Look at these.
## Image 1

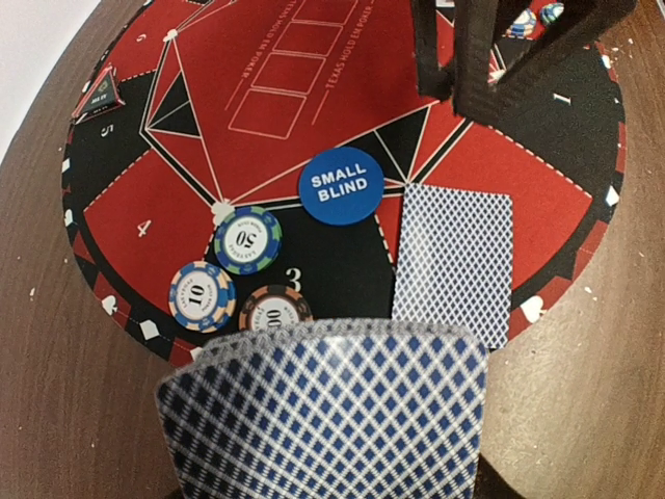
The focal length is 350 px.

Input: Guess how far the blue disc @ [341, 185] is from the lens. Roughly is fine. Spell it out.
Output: One hundred ninety-three millimetres.
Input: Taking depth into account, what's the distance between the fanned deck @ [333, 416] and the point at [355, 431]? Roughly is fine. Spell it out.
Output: Six millimetres.
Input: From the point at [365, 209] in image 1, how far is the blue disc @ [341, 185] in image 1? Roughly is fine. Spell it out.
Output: Twenty millimetres.
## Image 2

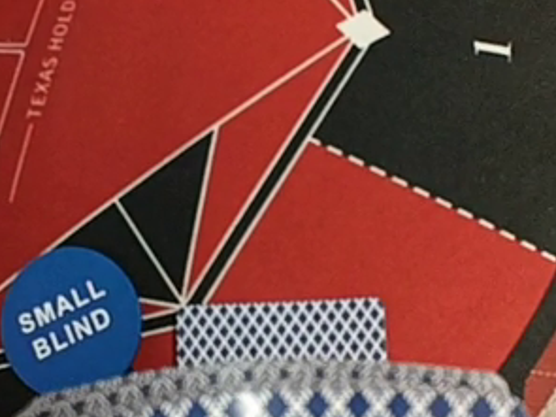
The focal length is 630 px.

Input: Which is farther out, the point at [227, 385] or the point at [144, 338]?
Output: The point at [144, 338].
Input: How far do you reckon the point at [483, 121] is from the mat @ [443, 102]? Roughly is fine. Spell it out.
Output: Fourteen millimetres.
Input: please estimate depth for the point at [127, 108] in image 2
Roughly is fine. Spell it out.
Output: Two hundred eleven millimetres.
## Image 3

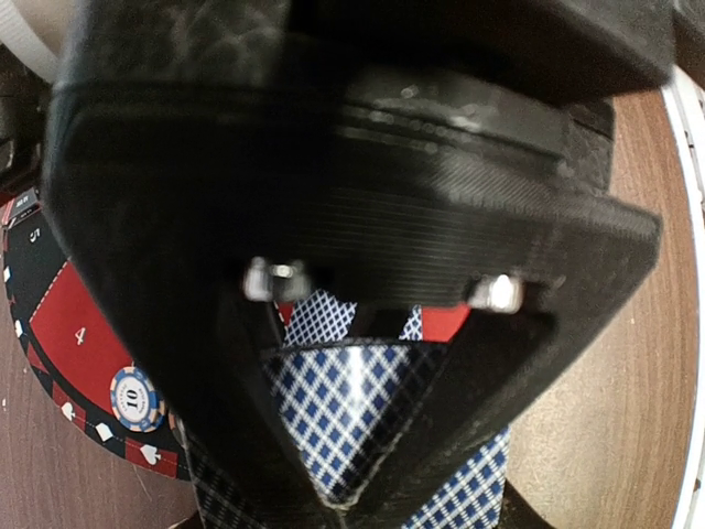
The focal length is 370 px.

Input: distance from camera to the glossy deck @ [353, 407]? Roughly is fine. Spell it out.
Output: Sixty-two millimetres.
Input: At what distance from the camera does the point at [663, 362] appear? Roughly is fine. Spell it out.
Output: One hundred sixty-two millimetres.
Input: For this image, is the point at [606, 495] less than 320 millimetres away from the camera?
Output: Yes.
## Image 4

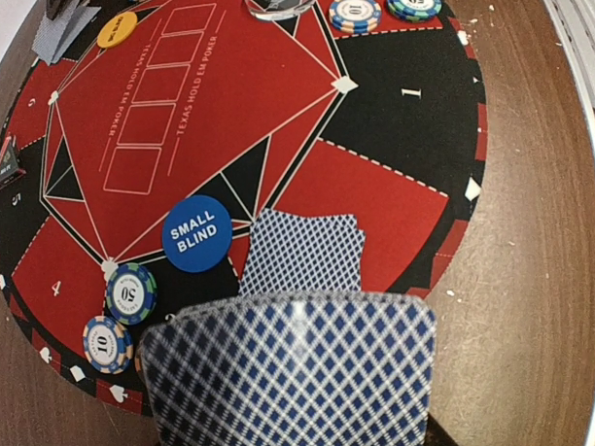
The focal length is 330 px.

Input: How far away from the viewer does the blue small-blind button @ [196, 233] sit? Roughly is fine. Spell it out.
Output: One hundred ninety-four millimetres.
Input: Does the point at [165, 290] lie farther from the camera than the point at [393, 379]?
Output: Yes.
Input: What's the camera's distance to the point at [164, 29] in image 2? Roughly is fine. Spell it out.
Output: Two hundred eighteen millimetres.
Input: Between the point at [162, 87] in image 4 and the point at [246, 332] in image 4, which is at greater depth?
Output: The point at [162, 87] in image 4.
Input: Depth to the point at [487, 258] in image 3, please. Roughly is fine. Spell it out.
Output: Thirty-eight millimetres.
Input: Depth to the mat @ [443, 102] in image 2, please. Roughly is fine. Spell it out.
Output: Two hundred two millimetres.
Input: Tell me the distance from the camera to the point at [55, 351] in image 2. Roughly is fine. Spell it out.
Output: One hundred eighty-seven millimetres.
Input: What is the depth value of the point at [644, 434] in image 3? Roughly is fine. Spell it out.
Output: One hundred fifty-six millimetres.
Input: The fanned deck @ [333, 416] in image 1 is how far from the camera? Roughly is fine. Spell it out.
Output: Sixty-two millimetres.
